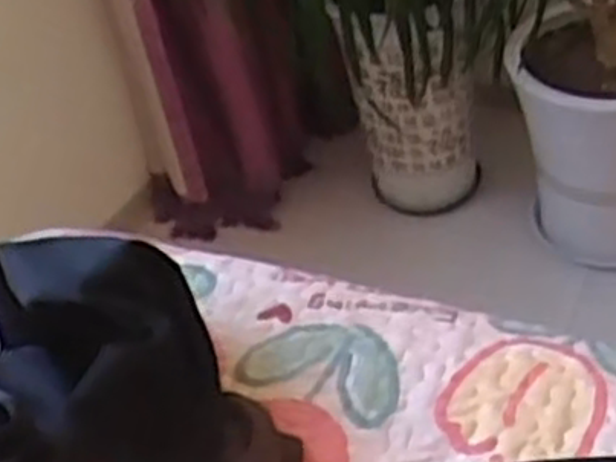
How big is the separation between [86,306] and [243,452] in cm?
15.5

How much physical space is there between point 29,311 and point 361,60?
95.5cm

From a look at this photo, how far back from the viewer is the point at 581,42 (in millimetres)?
1702

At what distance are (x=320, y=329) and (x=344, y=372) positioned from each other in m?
0.06

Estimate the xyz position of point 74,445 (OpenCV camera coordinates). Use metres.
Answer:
(-0.147, 0.136, 0.688)

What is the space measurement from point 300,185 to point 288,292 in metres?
1.00

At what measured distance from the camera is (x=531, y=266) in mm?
1713

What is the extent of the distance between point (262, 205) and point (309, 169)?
14.2 cm

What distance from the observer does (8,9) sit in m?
1.65

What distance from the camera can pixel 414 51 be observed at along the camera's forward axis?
5.165 feet

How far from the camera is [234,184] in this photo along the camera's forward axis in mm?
1883

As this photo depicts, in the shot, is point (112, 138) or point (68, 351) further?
point (112, 138)

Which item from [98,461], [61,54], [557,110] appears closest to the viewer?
[98,461]

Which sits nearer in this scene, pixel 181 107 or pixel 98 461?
pixel 98 461

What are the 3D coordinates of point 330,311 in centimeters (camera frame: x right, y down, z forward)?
(2.1, 6.9, 89.2)

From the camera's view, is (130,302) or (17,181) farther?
(17,181)

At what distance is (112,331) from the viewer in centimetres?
77.9

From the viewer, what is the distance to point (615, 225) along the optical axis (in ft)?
5.33

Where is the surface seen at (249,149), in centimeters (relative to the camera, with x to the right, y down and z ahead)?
(-9.8, -14.2, 180.1)

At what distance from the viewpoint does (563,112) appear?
1.46 meters

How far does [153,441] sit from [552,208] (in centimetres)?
107.9

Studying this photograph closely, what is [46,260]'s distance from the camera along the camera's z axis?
84.0cm

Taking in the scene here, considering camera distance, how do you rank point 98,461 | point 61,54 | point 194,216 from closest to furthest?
point 98,461, point 61,54, point 194,216
